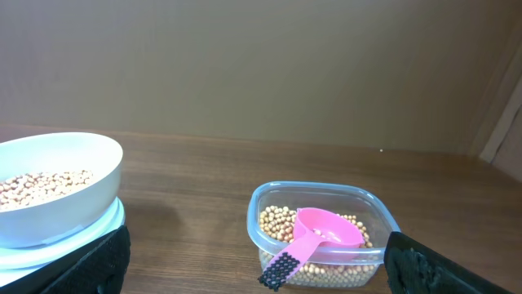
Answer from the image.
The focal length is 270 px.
- which way to nudge the arm for the bowl at (x=35, y=224), left or right
Answer in a sentence.
- To line up with the bowl at (x=35, y=224), the gripper must shift left.
- Give the along-axis distance from the fingertip plane to the bowl at (x=35, y=224). Use centimeters. Answer in a sentence.
- The remaining forward travel before the fingers are even with the bowl at (x=35, y=224) is 11.4 centimeters.
